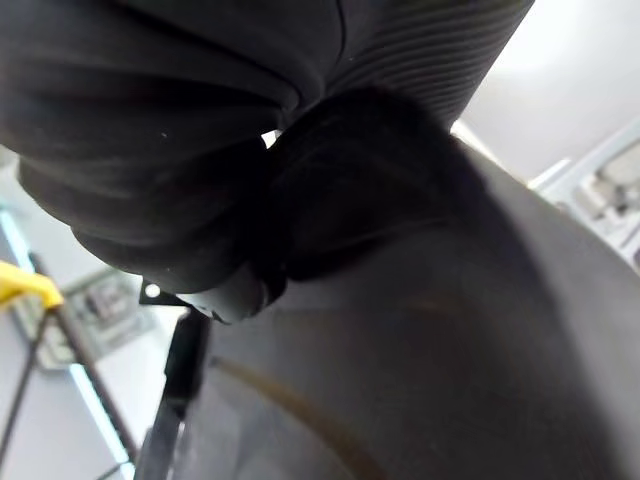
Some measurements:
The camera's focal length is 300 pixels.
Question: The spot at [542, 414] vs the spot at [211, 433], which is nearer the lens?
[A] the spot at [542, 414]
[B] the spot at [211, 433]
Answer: A

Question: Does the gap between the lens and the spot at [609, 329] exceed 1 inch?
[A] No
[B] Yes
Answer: B

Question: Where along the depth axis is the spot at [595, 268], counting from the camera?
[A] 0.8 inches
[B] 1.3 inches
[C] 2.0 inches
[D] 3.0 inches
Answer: D

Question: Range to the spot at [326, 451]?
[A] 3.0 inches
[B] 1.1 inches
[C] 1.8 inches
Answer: A

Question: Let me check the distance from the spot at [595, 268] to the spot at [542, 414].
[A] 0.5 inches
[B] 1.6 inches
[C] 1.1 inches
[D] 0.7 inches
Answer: B

